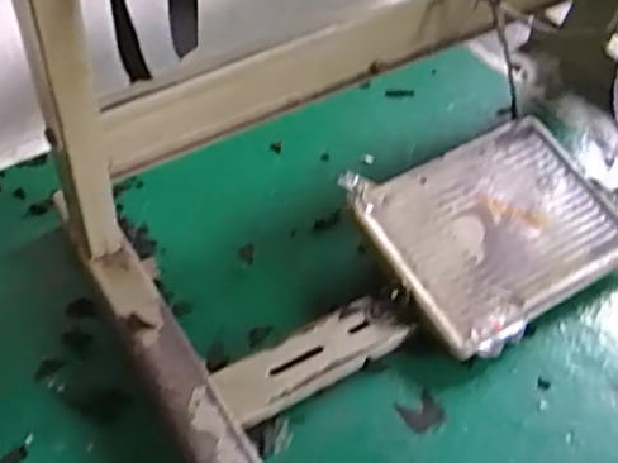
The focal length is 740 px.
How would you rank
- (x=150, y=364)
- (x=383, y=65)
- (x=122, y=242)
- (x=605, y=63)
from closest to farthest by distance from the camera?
(x=150, y=364)
(x=122, y=242)
(x=383, y=65)
(x=605, y=63)

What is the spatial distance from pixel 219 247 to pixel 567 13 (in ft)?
2.063

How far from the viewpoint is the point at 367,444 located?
712 mm

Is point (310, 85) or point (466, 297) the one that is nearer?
point (466, 297)

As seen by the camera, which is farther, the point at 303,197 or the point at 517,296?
the point at 303,197

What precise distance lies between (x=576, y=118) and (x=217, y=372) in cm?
65.2

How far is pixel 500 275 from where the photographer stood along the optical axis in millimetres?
800

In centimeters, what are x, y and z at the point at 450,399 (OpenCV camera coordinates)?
(14.1, 16.7, 74.2)

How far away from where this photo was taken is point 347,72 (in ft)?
2.910

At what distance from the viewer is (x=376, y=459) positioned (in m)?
0.702

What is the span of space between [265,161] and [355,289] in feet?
0.895

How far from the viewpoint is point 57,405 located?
739 millimetres

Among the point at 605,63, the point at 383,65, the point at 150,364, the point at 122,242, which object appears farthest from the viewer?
the point at 605,63

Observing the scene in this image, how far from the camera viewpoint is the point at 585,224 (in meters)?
0.854

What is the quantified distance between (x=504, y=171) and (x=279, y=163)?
299mm

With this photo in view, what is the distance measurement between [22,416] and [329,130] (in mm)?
553

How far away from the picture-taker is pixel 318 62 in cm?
83.5

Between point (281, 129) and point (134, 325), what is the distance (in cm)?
40.8

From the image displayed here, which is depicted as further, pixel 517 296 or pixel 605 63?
pixel 605 63

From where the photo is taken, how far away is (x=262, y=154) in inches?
40.05

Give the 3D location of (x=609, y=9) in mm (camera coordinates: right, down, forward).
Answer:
(421, -311, 1044)

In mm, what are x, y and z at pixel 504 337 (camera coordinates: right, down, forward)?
(201, 108, 763)

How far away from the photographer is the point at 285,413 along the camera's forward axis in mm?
721
